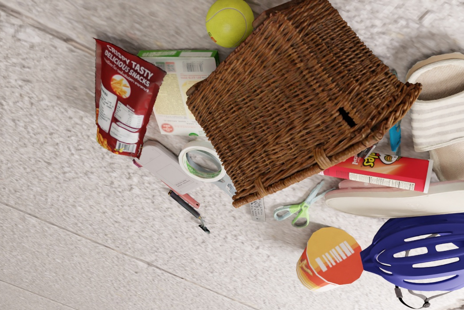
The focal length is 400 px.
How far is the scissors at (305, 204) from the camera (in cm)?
83.9
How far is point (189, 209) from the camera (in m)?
0.93
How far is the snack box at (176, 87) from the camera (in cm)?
68.3
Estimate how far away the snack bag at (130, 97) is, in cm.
69.4
